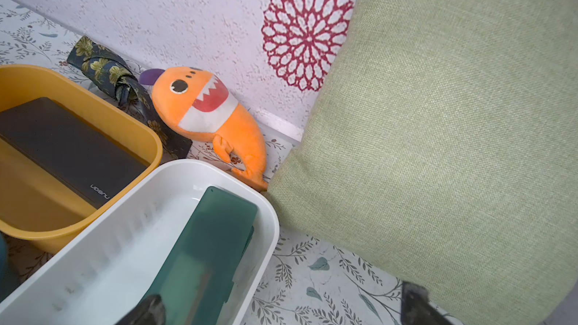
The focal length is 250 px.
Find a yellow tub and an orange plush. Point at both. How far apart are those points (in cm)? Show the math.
Yellow tub: at (41, 213), depth: about 28.0 cm
Orange plush: at (196, 106), depth: about 35.8 cm
Offset across the image: about 20.1 cm
Depth offset = 35.8 - 28.0 = 7.8 cm
Total distance = sqrt(offset across the image^2 + depth offset^2) = sqrt(20.1^2 + 7.8^2) = 21.6 cm
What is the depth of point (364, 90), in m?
0.280
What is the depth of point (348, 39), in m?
0.310
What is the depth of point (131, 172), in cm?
31.5
